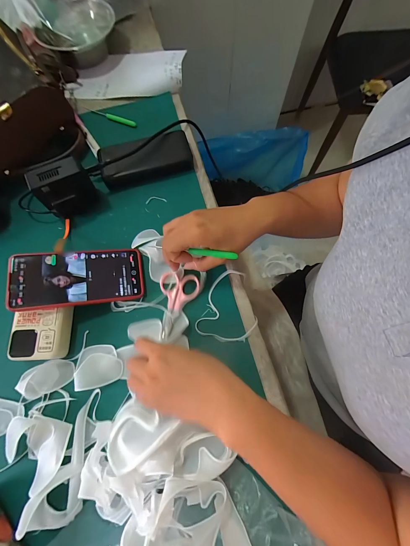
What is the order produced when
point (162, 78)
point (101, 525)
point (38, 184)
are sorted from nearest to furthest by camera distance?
point (101, 525), point (38, 184), point (162, 78)

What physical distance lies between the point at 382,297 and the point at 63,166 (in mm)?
416

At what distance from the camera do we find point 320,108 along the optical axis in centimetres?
154.1

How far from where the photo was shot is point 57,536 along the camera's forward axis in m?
0.276

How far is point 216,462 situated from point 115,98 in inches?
24.58

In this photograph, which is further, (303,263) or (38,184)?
(303,263)

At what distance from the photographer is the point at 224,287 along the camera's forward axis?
0.363 metres

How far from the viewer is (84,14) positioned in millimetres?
513

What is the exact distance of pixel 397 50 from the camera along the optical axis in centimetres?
112.1

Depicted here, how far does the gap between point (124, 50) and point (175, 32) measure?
0.273m

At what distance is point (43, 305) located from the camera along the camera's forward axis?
0.315 metres

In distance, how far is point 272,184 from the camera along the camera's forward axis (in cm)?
125.2

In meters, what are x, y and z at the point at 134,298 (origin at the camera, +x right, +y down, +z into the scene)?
(-0.102, 0.037, 0.351)

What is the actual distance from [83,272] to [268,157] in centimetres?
101.7

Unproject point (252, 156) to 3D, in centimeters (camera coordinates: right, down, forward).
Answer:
(21.1, -51.5, 107.3)

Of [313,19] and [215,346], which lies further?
[313,19]

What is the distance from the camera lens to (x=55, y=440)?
0.292 metres

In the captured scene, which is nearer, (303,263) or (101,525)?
(101,525)

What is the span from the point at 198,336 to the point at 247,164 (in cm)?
99.5

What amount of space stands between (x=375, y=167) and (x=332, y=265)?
9.9 centimetres

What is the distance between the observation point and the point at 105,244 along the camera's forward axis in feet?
1.259

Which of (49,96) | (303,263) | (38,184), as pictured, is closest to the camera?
(38,184)

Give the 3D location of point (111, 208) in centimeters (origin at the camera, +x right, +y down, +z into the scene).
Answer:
(-15.7, -10.9, 40.6)
